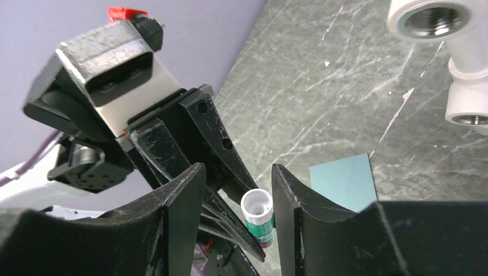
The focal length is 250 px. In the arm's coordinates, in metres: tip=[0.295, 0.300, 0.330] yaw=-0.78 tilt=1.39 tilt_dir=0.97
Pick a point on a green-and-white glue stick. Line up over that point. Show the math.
Green-and-white glue stick: at (256, 201)
Spot straight below the gripper: (402, 219)
Gap right in the image: about -0.002 m
Gap up in the image: about -0.017 m, after correcting for the viewing angle (in raw pixels, the point is above the landing spot)
Image right, in the arm's axes = (cos(yaw), sin(yaw)) = (cos(-0.78), sin(-0.78)) = (0.711, -0.703)
Image up, in the arm's axes = (-sin(yaw), cos(yaw)) = (0.703, 0.711)
Move = gap right * image right + gap up * image up = -0.002 * (0.711, -0.703) + (-0.017) * (0.703, 0.711) = (-0.013, -0.011) m
New position = tip + move = (0.295, 0.300) + (-0.013, -0.011) = (0.282, 0.289) m
Distance to move = sqrt((-0.013)^2 + (-0.011)^2) = 0.017 m
Lined up already (within 0.02 m)? 0.017 < 0.02, so yes
